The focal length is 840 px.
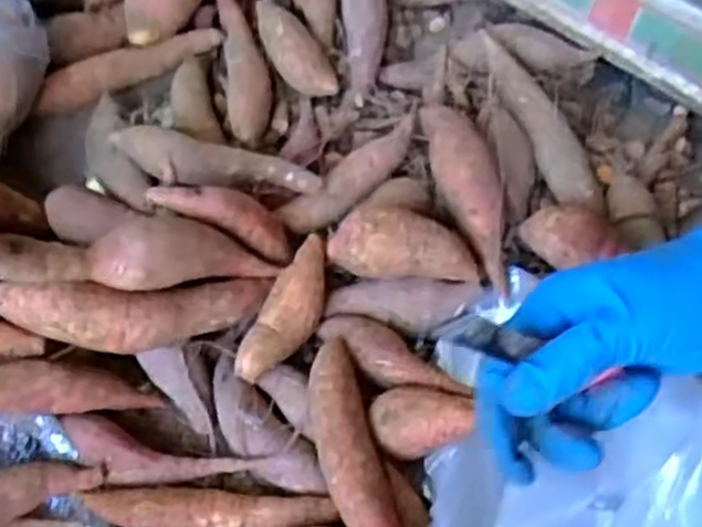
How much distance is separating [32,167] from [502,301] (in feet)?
1.083

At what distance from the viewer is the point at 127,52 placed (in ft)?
1.970

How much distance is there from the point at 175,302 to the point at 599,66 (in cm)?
33.1

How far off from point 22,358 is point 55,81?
0.226 m

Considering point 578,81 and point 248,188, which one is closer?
point 248,188

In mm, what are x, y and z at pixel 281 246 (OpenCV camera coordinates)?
(-43, -9, 513)

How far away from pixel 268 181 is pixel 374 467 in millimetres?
195

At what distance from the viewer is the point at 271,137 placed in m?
0.576

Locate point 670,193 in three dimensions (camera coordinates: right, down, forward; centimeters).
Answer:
(20.1, -4.2, 55.1)

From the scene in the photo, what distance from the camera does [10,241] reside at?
0.502 metres

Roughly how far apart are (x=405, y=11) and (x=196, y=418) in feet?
1.098

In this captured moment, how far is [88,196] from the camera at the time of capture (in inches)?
20.70

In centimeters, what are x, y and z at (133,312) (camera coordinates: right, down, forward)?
(-11.8, 2.7, 44.9)

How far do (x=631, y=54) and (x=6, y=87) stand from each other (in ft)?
1.306

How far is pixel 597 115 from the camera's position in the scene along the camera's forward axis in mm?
588

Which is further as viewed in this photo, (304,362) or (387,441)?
(304,362)

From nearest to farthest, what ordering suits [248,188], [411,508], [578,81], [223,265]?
1. [411,508]
2. [223,265]
3. [248,188]
4. [578,81]

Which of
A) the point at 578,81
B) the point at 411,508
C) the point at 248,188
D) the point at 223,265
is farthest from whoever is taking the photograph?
the point at 578,81

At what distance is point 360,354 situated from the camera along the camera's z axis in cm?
46.9

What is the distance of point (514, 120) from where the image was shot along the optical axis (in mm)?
551

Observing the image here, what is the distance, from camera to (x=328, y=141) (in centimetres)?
57.3

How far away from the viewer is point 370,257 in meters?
0.483
